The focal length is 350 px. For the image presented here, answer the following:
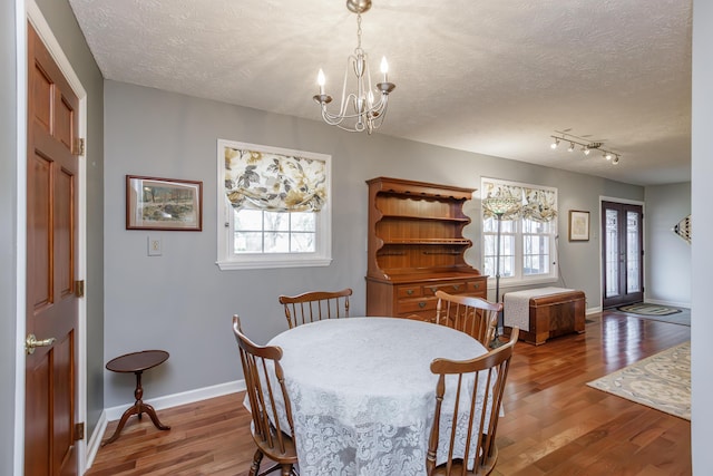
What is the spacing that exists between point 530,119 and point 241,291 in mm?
3115

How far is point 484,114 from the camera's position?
3182 millimetres

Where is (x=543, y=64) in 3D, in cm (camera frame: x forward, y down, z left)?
(229, -114, -123)

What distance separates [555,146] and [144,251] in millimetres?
4210

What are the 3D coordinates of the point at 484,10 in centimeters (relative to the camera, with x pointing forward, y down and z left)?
(175, -115, -64)

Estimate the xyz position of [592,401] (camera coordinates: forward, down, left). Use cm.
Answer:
(276, 130, -187)

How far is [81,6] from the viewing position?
172 cm

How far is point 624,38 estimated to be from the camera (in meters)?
1.98

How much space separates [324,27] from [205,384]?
9.00ft

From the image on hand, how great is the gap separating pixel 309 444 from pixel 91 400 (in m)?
1.75

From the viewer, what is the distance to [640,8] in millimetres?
1725

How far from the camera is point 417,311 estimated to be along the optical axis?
3410 mm

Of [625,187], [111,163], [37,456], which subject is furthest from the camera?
[625,187]

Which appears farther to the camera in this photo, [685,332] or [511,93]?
[685,332]

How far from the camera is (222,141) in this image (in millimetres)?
2900

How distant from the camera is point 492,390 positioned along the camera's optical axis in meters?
1.40

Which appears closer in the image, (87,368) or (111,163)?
(87,368)

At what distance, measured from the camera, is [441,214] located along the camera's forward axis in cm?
422

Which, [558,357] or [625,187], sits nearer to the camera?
[558,357]

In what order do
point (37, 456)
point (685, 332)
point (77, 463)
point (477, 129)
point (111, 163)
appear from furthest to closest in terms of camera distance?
point (685, 332), point (477, 129), point (111, 163), point (77, 463), point (37, 456)

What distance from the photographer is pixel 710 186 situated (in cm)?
128

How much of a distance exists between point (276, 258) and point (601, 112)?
320 centimetres

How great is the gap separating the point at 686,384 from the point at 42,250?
4.64 metres
